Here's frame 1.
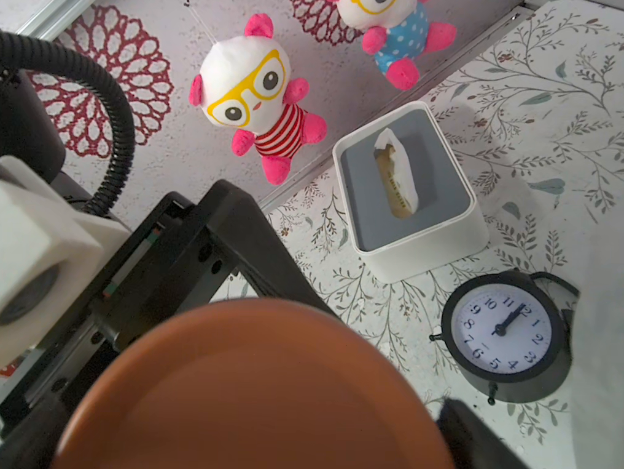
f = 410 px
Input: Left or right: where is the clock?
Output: Right
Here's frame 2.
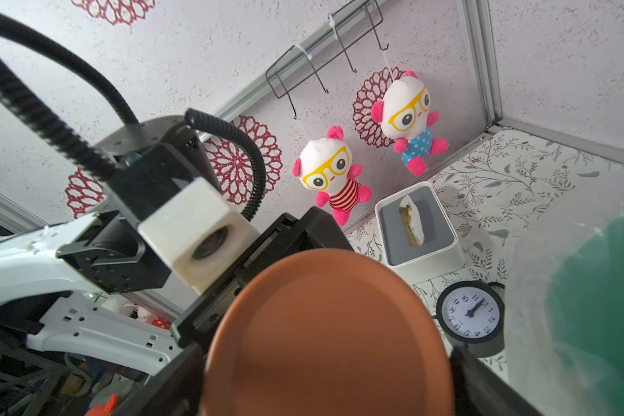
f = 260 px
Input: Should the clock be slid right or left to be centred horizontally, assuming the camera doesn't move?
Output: Left
